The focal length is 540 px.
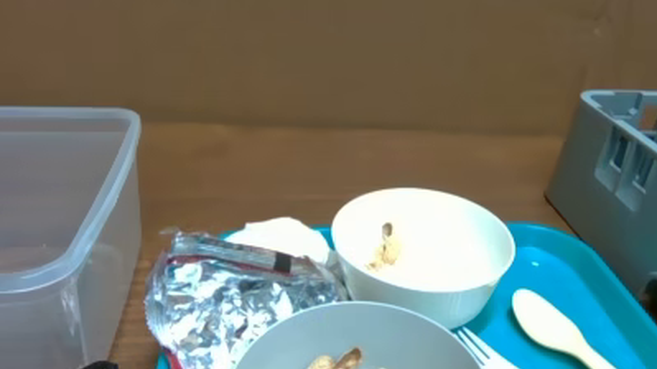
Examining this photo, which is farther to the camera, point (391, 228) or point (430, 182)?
point (430, 182)

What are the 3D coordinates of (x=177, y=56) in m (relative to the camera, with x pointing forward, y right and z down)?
(0.590, -0.158, -0.135)

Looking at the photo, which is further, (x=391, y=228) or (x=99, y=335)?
(x=391, y=228)

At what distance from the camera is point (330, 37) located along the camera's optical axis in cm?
57.9

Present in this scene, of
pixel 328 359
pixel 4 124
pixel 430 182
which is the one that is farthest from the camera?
pixel 430 182

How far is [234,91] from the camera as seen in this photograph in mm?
606

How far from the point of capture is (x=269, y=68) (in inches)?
23.41

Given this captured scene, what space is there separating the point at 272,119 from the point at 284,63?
6.6 cm

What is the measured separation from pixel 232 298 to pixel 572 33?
0.488m

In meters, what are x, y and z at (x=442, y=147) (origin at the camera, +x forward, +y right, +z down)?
(0.588, 0.127, -0.041)

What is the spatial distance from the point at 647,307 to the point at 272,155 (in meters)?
0.364

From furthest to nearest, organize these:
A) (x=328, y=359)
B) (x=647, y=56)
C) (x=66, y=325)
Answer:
1. (x=647, y=56)
2. (x=328, y=359)
3. (x=66, y=325)

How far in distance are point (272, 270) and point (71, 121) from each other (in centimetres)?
17.8

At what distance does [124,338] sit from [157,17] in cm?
36.1

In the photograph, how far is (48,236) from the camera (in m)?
0.408

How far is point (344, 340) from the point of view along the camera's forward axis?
0.941 feet

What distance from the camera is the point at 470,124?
625 millimetres

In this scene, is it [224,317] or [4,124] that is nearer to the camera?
[224,317]

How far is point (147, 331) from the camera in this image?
334mm

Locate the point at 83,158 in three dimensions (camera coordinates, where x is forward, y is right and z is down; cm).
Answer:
(38.0, -16.4, -1.7)

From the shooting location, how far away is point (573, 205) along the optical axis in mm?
453

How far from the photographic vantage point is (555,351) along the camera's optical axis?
31.7 cm

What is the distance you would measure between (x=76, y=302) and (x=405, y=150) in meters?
0.397
